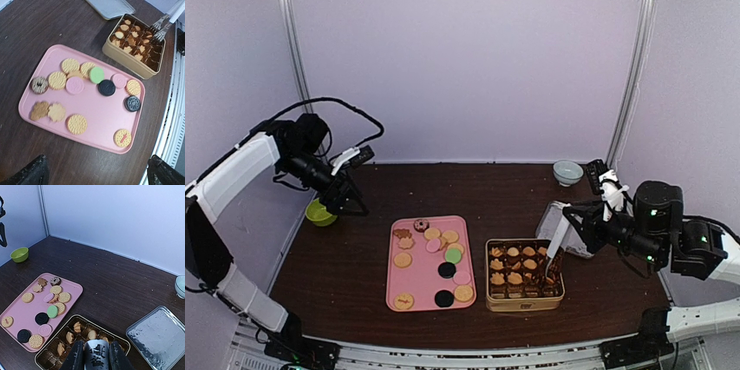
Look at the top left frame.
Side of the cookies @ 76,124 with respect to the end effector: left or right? Left
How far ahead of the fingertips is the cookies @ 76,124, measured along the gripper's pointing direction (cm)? 18.3cm
